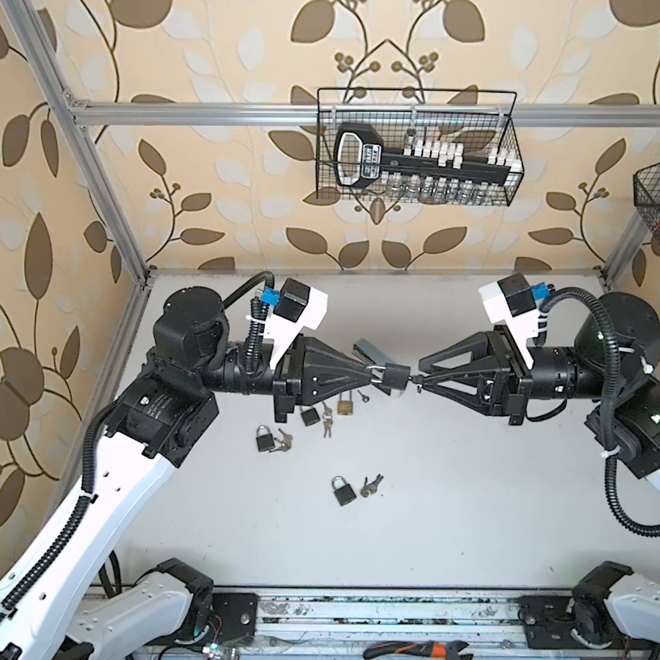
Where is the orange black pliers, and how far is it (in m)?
(450, 654), 0.714 m
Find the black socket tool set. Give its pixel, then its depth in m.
(360, 156), 0.858 m
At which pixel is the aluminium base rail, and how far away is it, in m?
(461, 624), 0.761 m
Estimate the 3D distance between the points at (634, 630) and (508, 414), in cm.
35.8
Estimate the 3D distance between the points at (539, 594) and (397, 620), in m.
0.230
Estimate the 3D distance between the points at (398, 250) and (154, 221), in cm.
58.8
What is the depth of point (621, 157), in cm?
102.4
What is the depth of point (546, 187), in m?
1.078
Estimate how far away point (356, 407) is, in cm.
99.8
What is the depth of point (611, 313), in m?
0.460
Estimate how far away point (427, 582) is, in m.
0.784
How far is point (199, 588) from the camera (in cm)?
65.0
